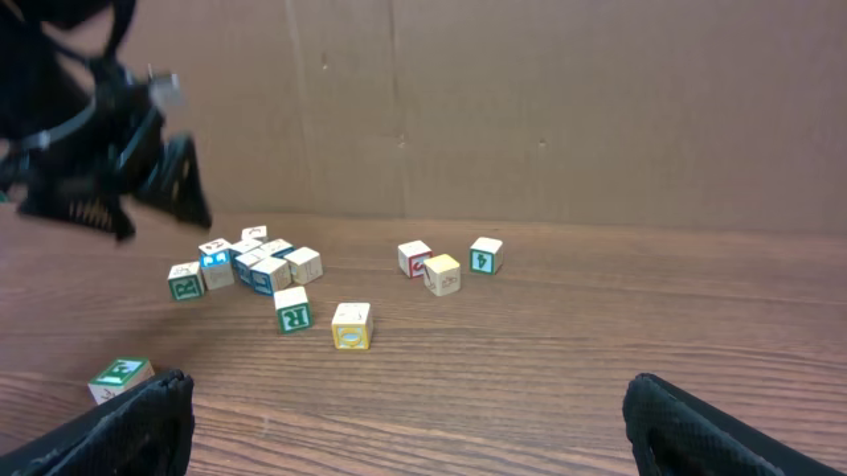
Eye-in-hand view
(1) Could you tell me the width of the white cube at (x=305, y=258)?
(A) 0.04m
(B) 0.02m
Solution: A
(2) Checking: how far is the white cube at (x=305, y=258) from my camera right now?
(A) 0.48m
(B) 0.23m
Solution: A
